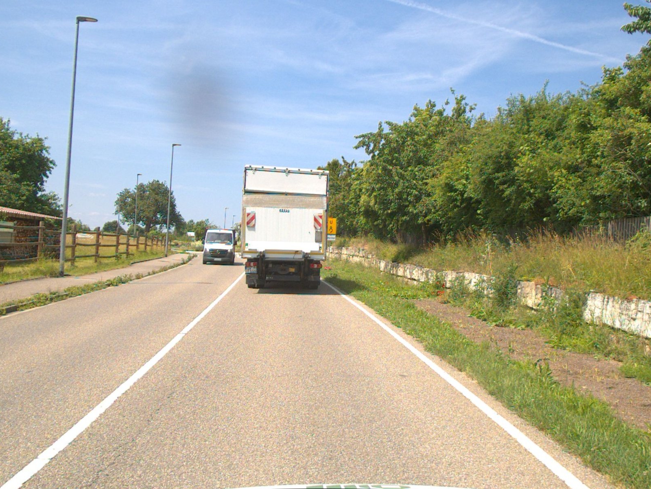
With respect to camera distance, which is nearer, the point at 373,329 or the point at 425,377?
the point at 425,377

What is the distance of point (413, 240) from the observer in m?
37.2

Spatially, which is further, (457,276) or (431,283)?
(431,283)

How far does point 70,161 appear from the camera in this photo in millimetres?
21348

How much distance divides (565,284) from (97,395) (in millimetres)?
8215

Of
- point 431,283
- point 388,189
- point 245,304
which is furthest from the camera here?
point 388,189

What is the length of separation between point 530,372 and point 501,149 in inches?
458

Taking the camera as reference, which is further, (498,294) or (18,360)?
(498,294)

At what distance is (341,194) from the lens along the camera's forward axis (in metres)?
50.4

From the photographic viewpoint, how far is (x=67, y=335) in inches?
403

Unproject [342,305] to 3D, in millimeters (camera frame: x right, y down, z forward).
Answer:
(427, 1469, 16574)

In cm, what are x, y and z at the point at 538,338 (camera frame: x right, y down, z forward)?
(391, 163, 1207)

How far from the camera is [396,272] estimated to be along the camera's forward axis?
2921 centimetres

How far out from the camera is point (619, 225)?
1511cm

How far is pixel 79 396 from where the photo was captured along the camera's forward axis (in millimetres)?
6417

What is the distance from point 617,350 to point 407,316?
4.65 m

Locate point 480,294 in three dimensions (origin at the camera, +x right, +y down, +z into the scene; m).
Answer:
(4.01, 1.22, 17.00)

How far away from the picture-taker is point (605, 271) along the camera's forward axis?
11.9 m

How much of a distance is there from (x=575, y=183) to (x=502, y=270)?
295 cm

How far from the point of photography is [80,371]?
301 inches

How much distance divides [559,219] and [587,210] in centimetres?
201

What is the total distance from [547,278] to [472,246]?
327 inches

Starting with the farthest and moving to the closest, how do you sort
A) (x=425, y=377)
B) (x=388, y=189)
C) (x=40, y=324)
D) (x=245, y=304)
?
(x=388, y=189) > (x=245, y=304) > (x=40, y=324) > (x=425, y=377)
